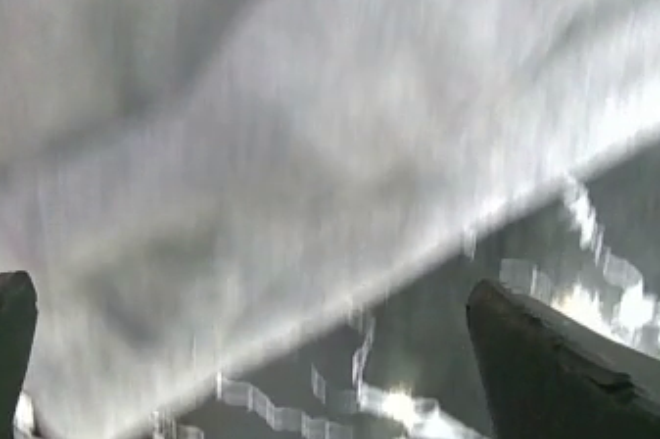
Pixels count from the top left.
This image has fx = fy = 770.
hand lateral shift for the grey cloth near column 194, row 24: Left by 13 mm.
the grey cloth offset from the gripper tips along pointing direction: 51 mm.
